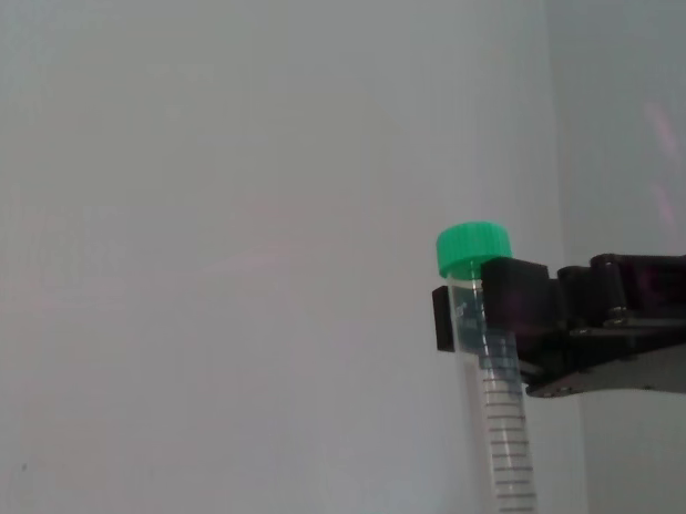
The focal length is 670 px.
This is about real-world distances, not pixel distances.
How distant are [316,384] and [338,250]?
11.4 cm

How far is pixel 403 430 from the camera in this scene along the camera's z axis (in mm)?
590

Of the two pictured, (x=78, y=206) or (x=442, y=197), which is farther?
(x=442, y=197)

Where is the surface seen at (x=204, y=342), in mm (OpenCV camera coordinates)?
(-98, 61, 476)

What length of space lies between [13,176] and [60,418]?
0.150 metres

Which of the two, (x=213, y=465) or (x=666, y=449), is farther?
(x=666, y=449)

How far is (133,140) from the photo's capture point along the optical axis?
1.531 ft

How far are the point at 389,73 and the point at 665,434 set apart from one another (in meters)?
0.441

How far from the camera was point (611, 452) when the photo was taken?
2.334ft

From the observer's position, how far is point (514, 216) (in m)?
0.723

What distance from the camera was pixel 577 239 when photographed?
74.2 cm

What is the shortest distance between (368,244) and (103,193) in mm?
233

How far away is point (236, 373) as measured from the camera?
490 mm

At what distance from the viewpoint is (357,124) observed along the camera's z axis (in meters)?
0.603

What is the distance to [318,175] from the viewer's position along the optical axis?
0.567m

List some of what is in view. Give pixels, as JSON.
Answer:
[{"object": "tube", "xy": [504, 438]}]

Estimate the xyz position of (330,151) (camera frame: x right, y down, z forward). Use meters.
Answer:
(-0.010, -0.091, 0.579)

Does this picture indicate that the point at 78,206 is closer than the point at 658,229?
Yes
